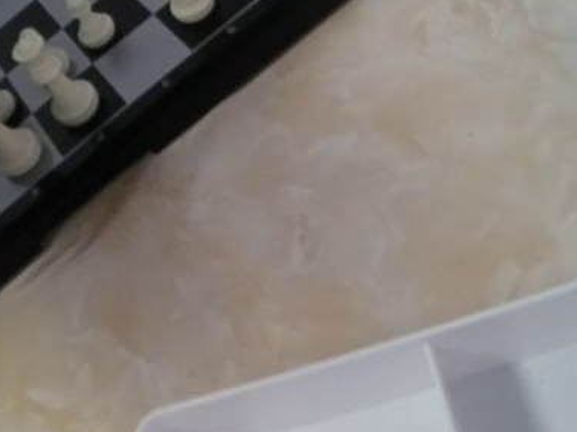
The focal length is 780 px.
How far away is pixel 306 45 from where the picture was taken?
0.971 feet

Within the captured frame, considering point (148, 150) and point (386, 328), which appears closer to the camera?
point (386, 328)

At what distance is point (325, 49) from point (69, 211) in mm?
114

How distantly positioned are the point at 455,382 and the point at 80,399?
0.123 m

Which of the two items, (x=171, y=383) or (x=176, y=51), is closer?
(x=171, y=383)

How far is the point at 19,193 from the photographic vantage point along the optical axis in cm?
28.2

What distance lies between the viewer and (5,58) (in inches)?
12.76

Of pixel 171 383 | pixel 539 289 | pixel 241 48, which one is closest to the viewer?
pixel 539 289

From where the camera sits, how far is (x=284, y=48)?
296mm

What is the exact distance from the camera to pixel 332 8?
0.297 meters

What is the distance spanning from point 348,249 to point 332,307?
20 millimetres

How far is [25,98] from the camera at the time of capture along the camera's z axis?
12.09 inches

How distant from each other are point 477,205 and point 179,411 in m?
0.111

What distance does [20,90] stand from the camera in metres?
0.310

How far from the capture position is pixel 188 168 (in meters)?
0.284

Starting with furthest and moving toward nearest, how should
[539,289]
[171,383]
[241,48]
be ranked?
[241,48]
[171,383]
[539,289]

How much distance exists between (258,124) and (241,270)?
0.059 m

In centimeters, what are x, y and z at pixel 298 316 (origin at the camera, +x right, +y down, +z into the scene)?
(0.3, 3.1, 24.3)

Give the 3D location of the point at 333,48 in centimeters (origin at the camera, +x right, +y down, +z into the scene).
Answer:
(1.7, -6.3, 29.1)

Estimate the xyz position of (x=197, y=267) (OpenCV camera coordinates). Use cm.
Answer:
(-3.1, 1.8, 26.3)

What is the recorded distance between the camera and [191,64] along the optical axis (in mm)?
286

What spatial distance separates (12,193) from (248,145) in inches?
3.58

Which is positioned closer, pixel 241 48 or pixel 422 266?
pixel 422 266
